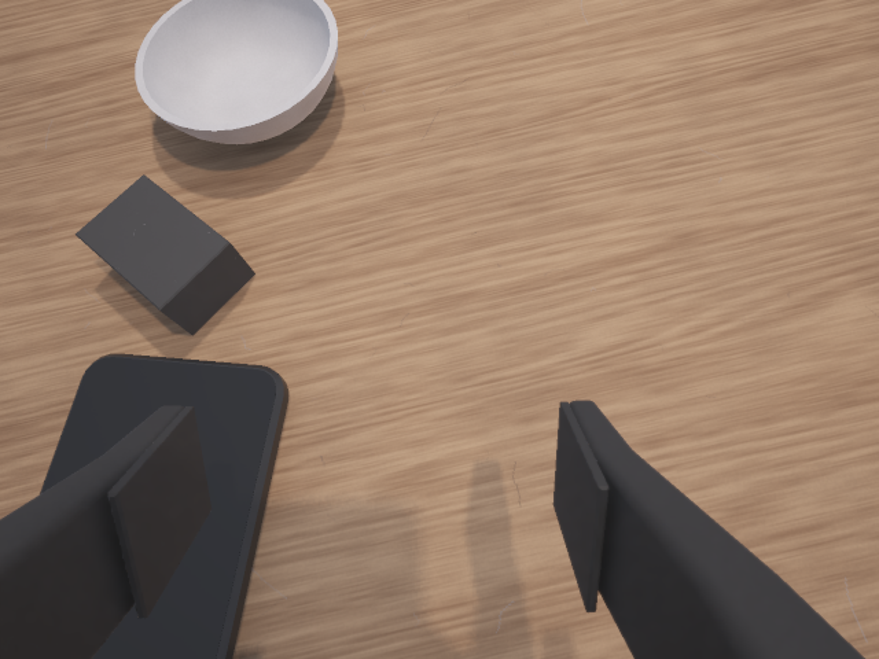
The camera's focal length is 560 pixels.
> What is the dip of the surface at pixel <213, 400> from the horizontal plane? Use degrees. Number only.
0
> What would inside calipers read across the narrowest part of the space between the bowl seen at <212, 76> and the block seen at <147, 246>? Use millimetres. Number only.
22
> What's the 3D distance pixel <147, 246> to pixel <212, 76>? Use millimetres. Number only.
96
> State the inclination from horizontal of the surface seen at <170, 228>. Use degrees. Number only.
0
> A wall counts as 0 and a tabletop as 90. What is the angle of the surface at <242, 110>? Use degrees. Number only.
90
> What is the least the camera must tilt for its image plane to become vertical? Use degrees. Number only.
67
